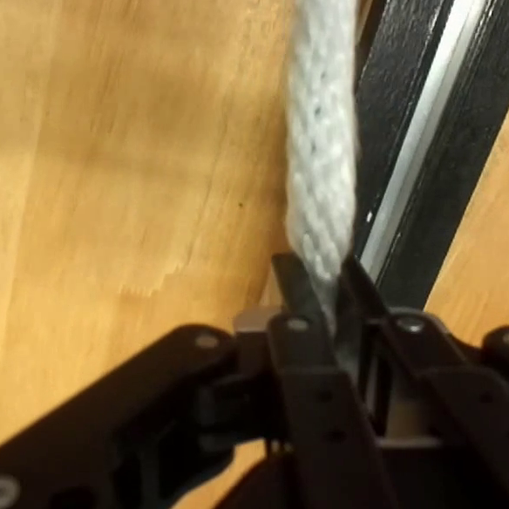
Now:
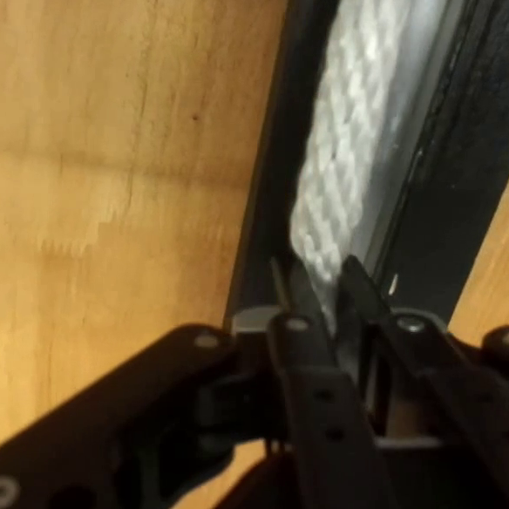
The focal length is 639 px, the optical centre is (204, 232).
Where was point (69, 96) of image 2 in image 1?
[158, 188]
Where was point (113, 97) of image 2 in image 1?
[187, 189]
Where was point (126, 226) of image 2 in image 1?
[184, 276]
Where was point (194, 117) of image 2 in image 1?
[240, 204]
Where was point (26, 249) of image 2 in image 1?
[109, 293]
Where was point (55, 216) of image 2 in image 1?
[134, 269]
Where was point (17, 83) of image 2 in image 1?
[124, 178]
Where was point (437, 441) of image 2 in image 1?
on the gripper
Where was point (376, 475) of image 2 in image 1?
on the gripper
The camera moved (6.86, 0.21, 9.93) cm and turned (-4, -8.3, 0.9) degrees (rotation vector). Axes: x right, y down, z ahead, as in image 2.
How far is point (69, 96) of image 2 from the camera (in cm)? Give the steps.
Same point in image 1: (158, 188)
Lens distortion: small
Corrected for the turn = (158, 188) rotated by (4, 8.3, -0.9) degrees = (250, 143)
Parallax in x = 250 − 69 = 181 px
Pixels from centre = 250 − 204 = 46 px
Depth = (focal length × move right − pixels from centre × move ahead) ÷ parallax = (639 × 6.86 − 46 × 9.93) ÷ 181 = (4383.54 − 456.78) ÷ 181 = 3926.76 ÷ 181 = 21.7 cm
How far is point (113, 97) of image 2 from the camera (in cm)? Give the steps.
Same point in image 1: (187, 189)
Lens distortion: small
Corrected for the turn = (187, 189) rotated by (4, 8.3, -0.9) degrees = (279, 143)
Parallax in x = 279 − 113 = 166 px
Pixels from centre = 279 − 204 = 75 px
Depth = (focal length × move right − pixels from centre × move ahead) ÷ parallax = (639 × 6.86 − 75 × 9.93) ÷ 166 = (4383.54 − 744.75) ÷ 166 = 3638.79 ÷ 166 = 21.9 cm
